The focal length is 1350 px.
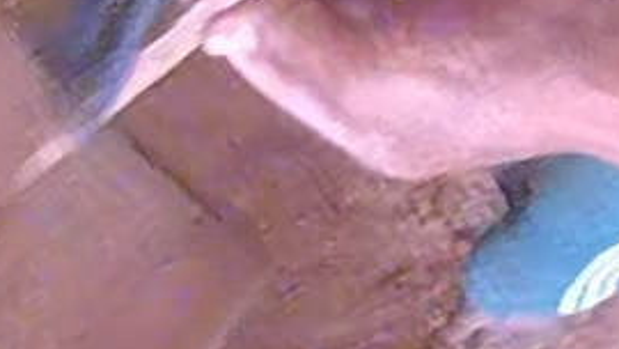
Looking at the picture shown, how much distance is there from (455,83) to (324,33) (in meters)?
0.049

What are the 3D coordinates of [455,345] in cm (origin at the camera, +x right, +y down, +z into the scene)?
(13.1, 15.3, 120.9)

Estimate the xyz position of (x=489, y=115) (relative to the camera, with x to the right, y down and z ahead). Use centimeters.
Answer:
(5.3, -1.7, 40.1)

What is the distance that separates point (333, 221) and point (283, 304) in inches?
3.41

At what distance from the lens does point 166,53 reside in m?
0.455

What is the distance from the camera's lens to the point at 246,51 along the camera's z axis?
44.1cm

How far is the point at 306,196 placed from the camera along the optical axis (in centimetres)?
120.6

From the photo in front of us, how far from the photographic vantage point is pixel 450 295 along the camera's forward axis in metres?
1.215

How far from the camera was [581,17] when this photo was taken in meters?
0.387

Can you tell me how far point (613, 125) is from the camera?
38.7cm

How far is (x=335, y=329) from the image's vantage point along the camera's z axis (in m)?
1.199

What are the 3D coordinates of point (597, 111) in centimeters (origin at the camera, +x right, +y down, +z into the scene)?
(8.2, -1.8, 38.8)

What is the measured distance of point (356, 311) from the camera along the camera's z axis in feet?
3.949

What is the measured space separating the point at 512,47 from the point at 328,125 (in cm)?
8.5

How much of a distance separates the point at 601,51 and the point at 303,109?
0.110 m

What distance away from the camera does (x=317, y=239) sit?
1206mm
